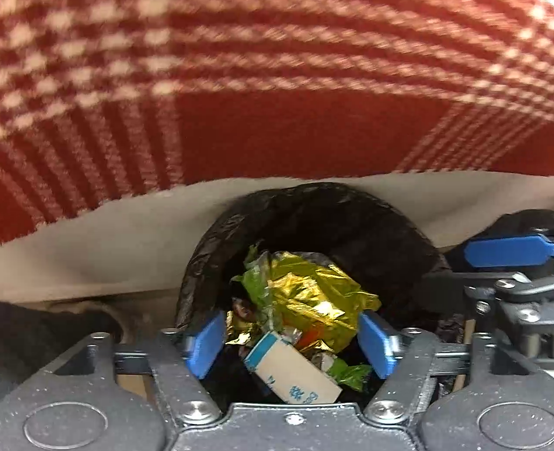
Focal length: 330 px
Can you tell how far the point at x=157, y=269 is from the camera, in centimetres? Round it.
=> 45 centimetres
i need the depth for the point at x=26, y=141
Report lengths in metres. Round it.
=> 0.09 metres
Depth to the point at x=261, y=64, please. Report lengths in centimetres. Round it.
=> 9 centimetres
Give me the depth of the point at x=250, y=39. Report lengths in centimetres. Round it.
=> 8 centimetres
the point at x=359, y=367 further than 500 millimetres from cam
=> nope
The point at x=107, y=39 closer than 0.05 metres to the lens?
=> nope
